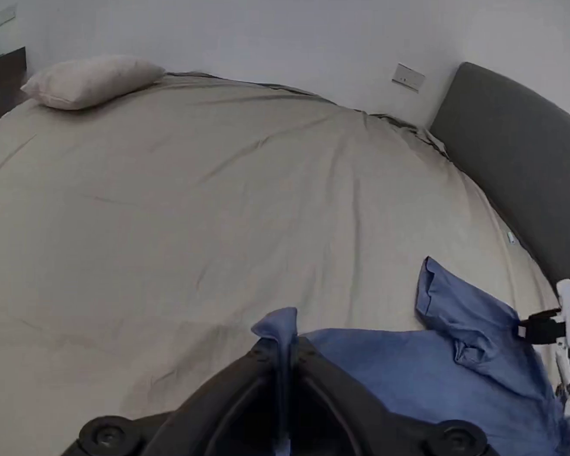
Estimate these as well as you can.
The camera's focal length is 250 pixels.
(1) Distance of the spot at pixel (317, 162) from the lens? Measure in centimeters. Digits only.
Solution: 53.3
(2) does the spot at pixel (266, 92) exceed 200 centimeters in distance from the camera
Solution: No
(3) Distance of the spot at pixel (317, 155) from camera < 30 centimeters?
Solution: No
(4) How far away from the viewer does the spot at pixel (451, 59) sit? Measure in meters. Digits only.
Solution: 0.872
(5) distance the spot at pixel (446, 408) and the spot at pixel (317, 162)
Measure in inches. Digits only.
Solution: 19.9
